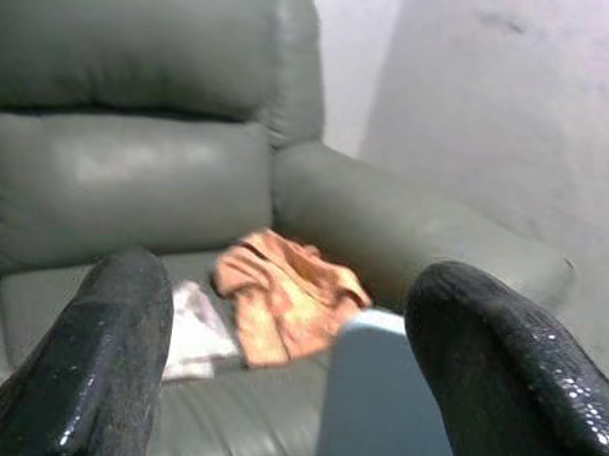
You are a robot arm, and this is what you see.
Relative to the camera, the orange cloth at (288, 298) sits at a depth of 86.5 centimetres.
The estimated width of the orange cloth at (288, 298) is 20.0 centimetres.
